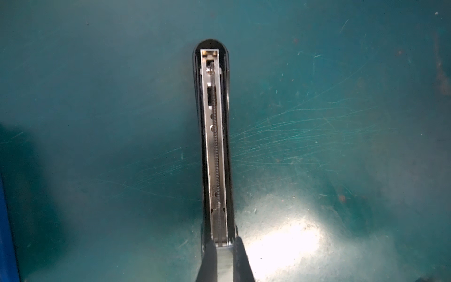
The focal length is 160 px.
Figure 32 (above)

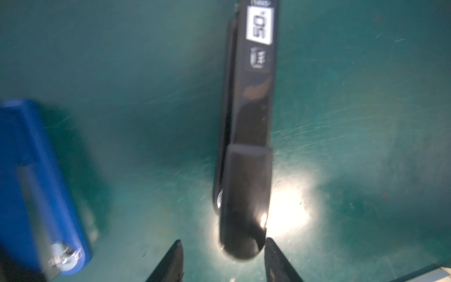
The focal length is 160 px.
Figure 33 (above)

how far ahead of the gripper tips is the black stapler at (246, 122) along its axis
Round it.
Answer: 3 centimetres
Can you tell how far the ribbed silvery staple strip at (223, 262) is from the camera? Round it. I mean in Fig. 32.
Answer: 12 centimetres
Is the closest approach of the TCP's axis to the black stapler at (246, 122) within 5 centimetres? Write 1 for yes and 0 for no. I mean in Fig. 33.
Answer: 0
